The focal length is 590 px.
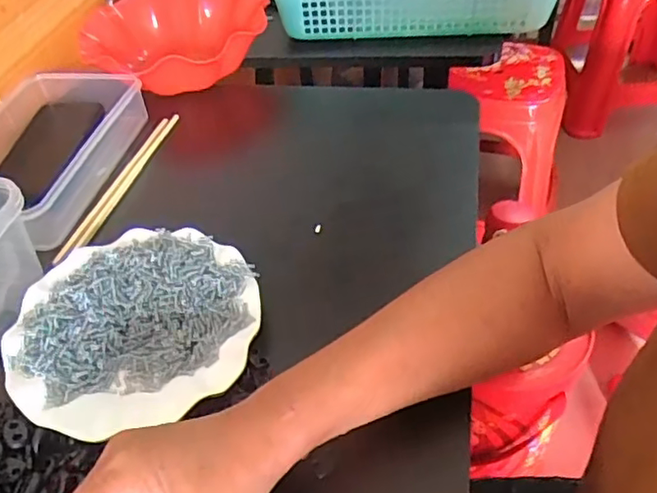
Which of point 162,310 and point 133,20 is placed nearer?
point 162,310

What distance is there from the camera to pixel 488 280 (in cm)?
37.7

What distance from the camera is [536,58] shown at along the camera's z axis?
1.30 metres

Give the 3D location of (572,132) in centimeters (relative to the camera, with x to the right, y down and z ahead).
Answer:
(71.1, -33.3, 178.9)

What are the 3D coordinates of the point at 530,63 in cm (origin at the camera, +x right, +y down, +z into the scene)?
(42.7, -38.9, 129.3)

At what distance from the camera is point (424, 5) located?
0.70 meters

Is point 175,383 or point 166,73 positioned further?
point 166,73

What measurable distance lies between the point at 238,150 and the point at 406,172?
0.797ft

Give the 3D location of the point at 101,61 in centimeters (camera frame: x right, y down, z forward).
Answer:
(-25.8, -21.1, 65.9)

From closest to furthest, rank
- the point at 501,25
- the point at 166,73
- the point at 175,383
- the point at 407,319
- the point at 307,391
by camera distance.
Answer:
the point at 307,391 → the point at 407,319 → the point at 175,383 → the point at 166,73 → the point at 501,25

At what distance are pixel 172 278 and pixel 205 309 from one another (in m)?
0.04

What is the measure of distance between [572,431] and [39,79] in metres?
1.02

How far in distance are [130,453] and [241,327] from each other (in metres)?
0.15

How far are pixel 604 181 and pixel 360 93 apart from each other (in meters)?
1.47

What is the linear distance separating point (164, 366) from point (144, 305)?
0.170ft

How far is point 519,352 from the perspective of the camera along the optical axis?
0.38 metres

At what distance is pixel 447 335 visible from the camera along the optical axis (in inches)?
13.94

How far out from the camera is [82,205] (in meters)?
0.60

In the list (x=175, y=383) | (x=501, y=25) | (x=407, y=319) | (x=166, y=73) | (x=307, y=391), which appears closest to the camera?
(x=307, y=391)

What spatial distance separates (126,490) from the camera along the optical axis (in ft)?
0.91

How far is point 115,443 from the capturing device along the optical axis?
0.30 metres

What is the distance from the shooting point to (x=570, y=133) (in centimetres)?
179.1

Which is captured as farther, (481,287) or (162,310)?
(162,310)
